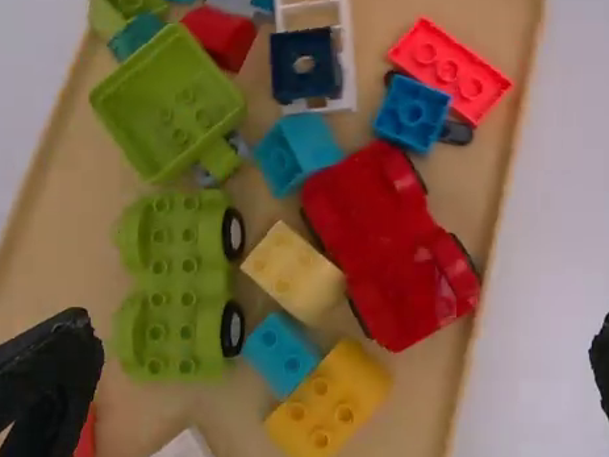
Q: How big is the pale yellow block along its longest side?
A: ~5.2 cm
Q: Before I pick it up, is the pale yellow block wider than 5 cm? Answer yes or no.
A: no
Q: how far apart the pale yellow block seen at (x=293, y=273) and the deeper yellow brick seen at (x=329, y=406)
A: ~6.4 cm
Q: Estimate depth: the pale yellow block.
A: ~25.4 cm
